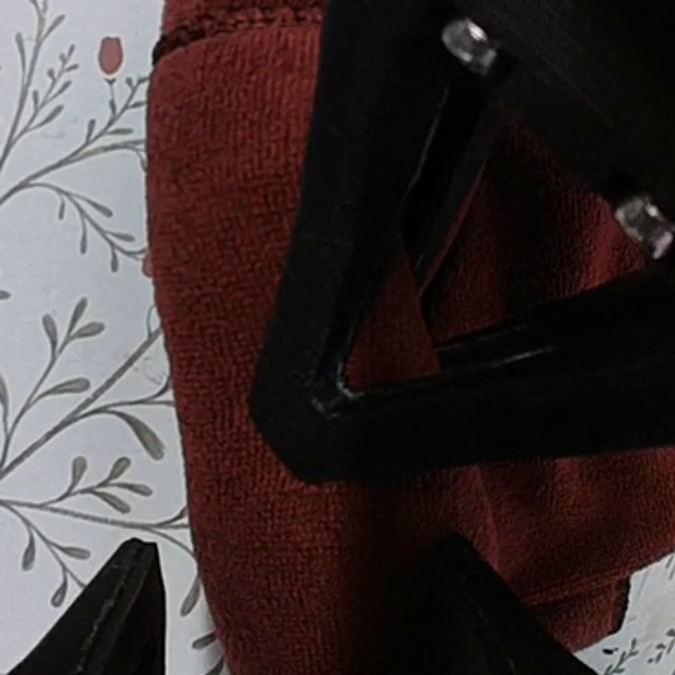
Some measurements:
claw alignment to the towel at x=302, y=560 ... Right: 0.1 inches, up: 0.3 inches
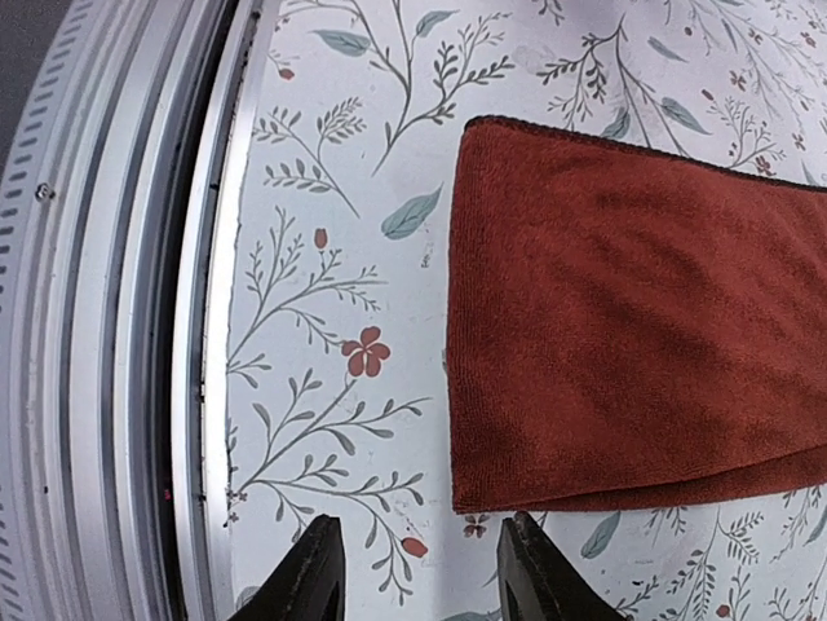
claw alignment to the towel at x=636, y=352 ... Right: 3.3 inches, up: 0.2 inches
